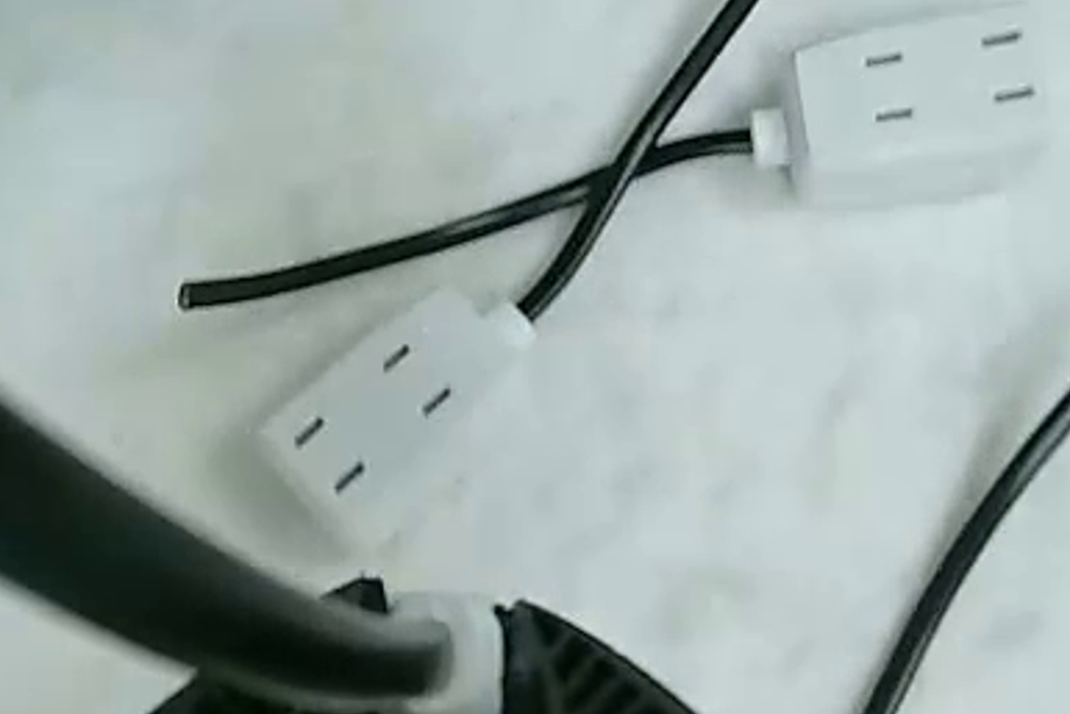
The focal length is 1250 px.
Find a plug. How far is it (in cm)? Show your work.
Pixel: (382, 429)
Opposite edges: (303, 499), (518, 315)
Apparent size = sqrt((518 - 303)^2 + (499 - 315)^2) = 283 px
Physical size ≈ 5.8 cm
Depth = focal length * physical size / apparent size = 1250 * 5.8 / 283 = 25.6 cm
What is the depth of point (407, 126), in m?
0.272
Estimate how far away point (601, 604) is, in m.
0.239
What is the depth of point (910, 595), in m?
0.233
